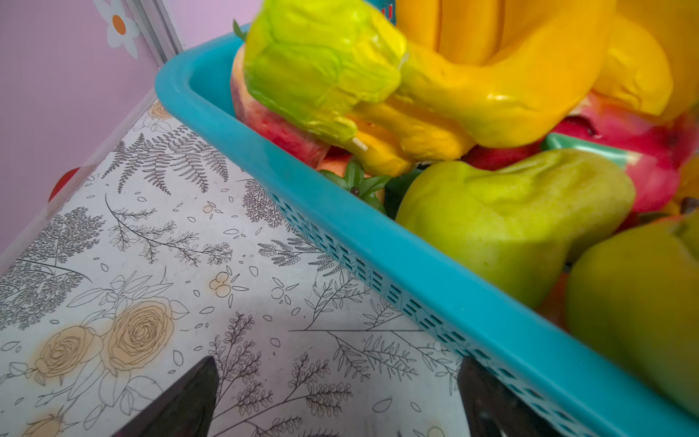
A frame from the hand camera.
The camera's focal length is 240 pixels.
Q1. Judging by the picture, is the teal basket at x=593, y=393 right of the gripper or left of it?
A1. right

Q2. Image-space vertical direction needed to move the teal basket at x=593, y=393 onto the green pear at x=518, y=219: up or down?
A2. up

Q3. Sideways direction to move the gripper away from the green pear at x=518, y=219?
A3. left

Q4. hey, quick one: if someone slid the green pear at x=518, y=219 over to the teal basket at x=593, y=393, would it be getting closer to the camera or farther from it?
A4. closer

